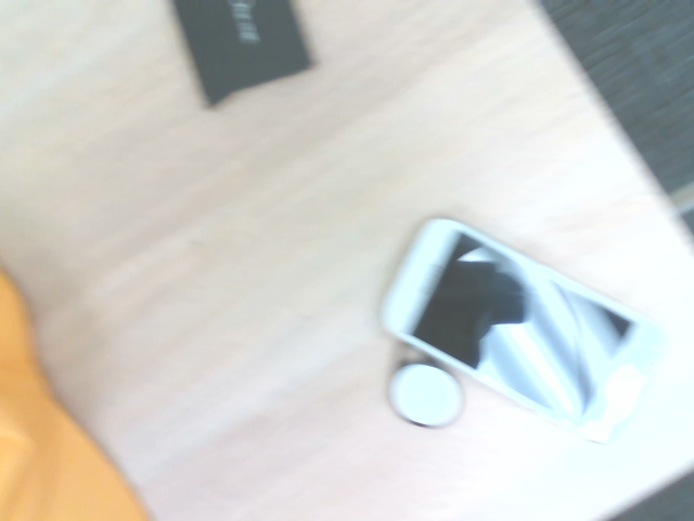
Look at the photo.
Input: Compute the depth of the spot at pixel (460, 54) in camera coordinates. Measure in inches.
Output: 14 inches
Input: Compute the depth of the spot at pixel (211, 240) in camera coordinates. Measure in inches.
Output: 14 inches
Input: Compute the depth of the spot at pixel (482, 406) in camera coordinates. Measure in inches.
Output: 14 inches
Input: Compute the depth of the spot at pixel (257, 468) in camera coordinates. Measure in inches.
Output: 14 inches
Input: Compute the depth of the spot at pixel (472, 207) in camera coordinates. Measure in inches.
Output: 14 inches
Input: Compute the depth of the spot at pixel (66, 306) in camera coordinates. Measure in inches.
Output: 14 inches
